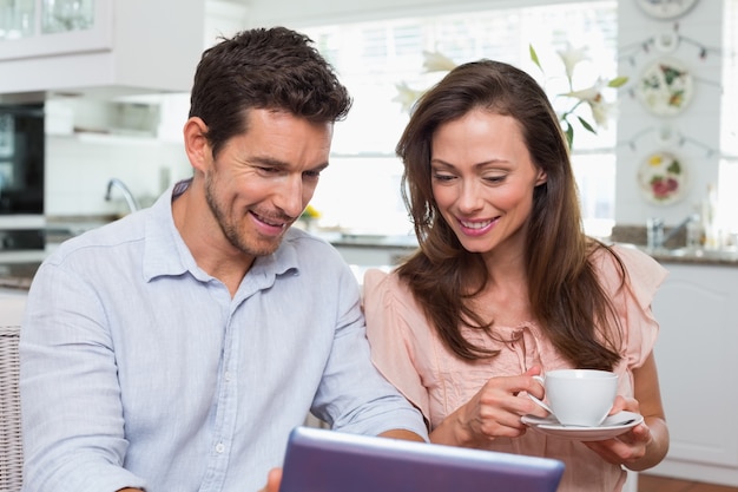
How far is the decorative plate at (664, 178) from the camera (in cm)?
514.1
